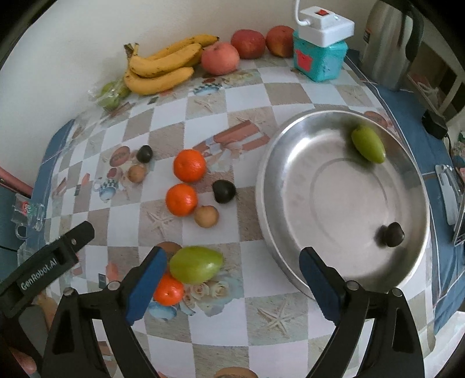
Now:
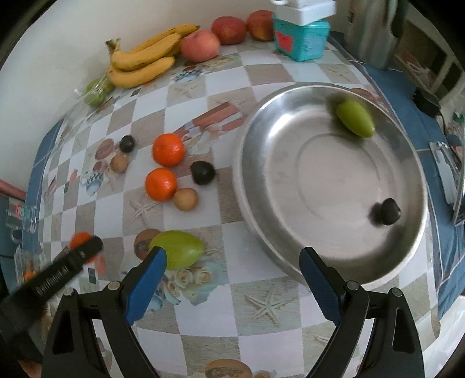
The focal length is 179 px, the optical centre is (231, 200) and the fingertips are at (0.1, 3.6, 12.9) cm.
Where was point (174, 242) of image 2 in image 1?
[192, 256]
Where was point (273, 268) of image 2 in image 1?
[286, 284]
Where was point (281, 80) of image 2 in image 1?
[299, 101]
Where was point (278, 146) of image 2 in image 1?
[296, 170]
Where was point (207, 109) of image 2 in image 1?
[228, 126]
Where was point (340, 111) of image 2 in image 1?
[355, 137]
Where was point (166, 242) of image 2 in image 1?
[183, 256]
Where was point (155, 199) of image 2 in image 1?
[175, 214]
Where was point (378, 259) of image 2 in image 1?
[381, 278]
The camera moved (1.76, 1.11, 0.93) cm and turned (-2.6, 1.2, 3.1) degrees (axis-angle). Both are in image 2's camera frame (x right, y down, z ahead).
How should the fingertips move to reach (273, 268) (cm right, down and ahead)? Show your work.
In image 1: (286, 284)
Lens distortion: too large to triangulate
Depth by eye ≈ 16.2 cm
Right of the camera ≈ 4.1 cm
Down from the camera ≈ 6.7 cm
Offset = (right, down, depth) - fingertips = (4.1, 6.7, 16.2) - (0.1, 3.6, 12.9) = (4.0, 3.1, 3.3) cm
Between the fingers? no
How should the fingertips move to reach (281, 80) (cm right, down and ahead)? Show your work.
In image 1: (299, 101)
Lens distortion: too large to triangulate
Depth by eye ≈ 21.7 cm
Right of the camera ≈ 7.5 cm
Down from the camera ≈ -18.0 cm
Offset = (right, down, depth) - fingertips = (7.5, -18.0, 21.7) - (0.1, 3.6, 12.9) = (7.4, -21.6, 8.8) cm
Between the fingers? no
